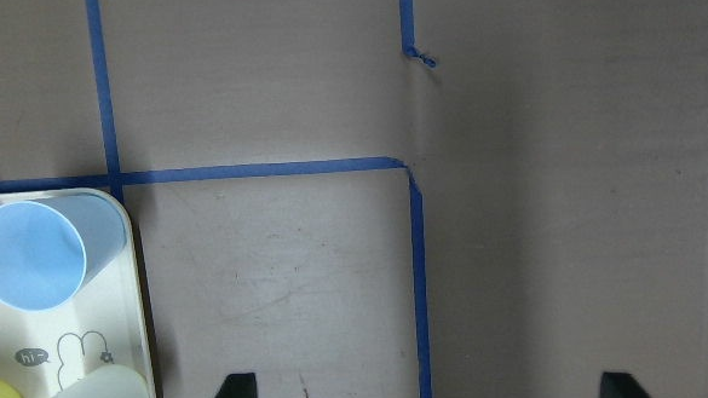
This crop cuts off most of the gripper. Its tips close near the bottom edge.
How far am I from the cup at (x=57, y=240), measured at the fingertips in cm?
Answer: approximately 39.9 centimeters
